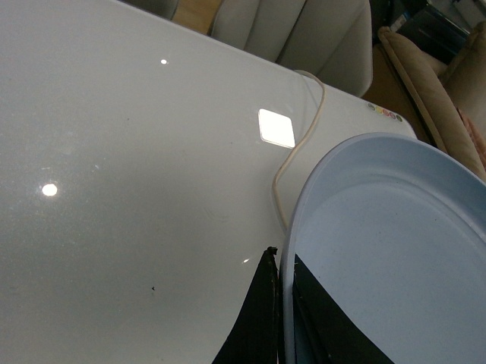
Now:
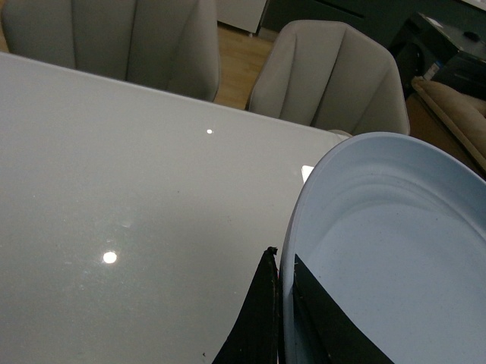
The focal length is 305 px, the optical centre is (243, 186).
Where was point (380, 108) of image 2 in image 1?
[347, 53]
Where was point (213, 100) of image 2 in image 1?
[172, 18]
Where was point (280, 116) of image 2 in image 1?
[245, 47]
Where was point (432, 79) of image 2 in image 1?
[397, 31]
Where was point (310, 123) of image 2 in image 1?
[276, 58]
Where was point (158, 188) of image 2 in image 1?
[104, 113]
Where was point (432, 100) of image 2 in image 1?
[394, 53]
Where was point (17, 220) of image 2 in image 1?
out of view
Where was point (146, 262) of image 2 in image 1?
[89, 194]
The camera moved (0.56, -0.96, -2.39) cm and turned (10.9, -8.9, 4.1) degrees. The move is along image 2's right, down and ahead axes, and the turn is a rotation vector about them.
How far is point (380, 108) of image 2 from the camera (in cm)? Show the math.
In image 1: (347, 53)
Lens distortion: small
Without the rotation = (347, 53) rotated by (-10.9, 8.9, -4.1) degrees = (386, 103)
Disparity in x = 386 - 380 = 6 px, too small to triangulate
Depth by eye ≈ 84.4 cm
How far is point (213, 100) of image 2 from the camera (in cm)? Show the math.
In image 1: (172, 18)
Lens distortion: small
Without the rotation = (172, 18) rotated by (-10.9, 8.9, -4.1) degrees = (216, 93)
Disparity in y = 93 - 100 = -7 px, too small to triangulate
Depth by eye ≈ 72.0 cm
